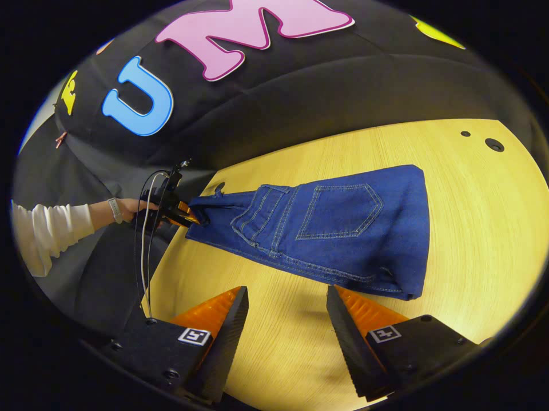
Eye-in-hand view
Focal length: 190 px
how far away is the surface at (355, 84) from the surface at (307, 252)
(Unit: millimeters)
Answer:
Roughly 386 millimeters.
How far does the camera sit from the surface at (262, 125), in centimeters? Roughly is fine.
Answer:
It's roughly 45 centimeters from the lens.
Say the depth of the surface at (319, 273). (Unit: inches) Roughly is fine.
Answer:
Roughly 9 inches from the viewpoint.
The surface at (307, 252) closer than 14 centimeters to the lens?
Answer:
No.
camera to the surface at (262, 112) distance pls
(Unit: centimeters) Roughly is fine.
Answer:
41 centimeters or so.
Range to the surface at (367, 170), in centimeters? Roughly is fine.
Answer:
Its depth is about 31 centimeters.
